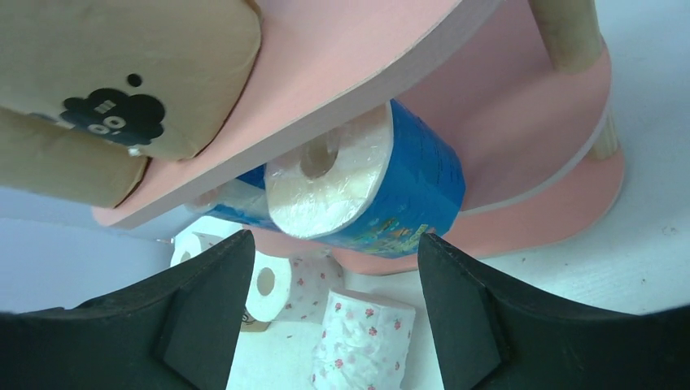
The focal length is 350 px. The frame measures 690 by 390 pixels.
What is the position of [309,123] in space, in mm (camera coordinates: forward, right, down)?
(149, -14, -30)

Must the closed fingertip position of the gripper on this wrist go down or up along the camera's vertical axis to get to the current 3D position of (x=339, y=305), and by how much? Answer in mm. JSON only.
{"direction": "down", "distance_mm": 114}

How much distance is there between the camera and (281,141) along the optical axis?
0.532 feet

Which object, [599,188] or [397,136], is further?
[599,188]

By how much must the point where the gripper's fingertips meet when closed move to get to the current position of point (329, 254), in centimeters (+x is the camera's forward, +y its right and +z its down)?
(41.3, -1.8, 7.7)

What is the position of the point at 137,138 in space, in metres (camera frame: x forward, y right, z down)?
(0.175, -0.102, -0.028)

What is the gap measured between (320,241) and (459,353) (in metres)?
0.134

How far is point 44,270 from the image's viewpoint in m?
0.743

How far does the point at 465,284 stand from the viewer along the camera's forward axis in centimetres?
9.3

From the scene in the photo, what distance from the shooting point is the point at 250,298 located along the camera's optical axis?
0.516 meters

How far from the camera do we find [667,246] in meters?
0.328

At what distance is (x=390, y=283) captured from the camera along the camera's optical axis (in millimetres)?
506

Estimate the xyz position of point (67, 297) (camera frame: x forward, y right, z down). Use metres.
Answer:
(0.752, -0.592, 0.223)

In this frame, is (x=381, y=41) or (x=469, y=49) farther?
(x=469, y=49)

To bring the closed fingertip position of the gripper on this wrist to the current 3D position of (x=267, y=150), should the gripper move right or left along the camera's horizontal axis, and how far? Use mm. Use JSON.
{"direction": "left", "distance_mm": 33}

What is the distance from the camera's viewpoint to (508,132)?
0.839 feet

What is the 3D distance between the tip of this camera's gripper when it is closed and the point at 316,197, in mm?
71

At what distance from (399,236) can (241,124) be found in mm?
123

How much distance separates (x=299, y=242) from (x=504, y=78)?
238mm

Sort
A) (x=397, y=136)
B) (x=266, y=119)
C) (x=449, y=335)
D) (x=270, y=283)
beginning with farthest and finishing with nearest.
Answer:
(x=270, y=283), (x=397, y=136), (x=266, y=119), (x=449, y=335)

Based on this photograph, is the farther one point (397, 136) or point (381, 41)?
point (397, 136)

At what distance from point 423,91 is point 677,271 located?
28.6cm

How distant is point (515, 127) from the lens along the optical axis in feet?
0.833

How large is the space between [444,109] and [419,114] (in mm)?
24

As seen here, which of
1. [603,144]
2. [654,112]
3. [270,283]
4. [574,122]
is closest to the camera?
[574,122]

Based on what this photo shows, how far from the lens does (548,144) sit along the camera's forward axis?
9.30 inches

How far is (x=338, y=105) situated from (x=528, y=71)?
0.192m
